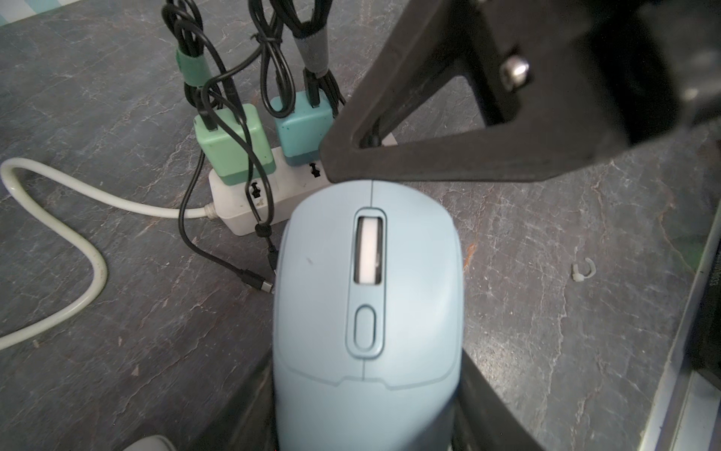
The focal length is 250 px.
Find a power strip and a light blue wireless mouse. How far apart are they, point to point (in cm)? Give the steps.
Power strip: at (294, 180), depth ≈ 20.3 cm
Light blue wireless mouse: at (369, 327), depth ≈ 6.8 cm
Difference across the image ≈ 8.0 cm
Depth difference = 20.3 - 6.8 = 13.5 cm
Total distance = √(difference across the image² + depth difference²) = √(8.0² + 13.5²) = 15.7 cm
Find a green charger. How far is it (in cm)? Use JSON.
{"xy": [226, 155], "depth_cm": 16.9}
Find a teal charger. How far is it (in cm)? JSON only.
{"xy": [301, 129], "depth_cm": 17.5}
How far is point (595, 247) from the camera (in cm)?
23.3
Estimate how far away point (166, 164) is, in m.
0.233
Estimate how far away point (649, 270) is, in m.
0.228
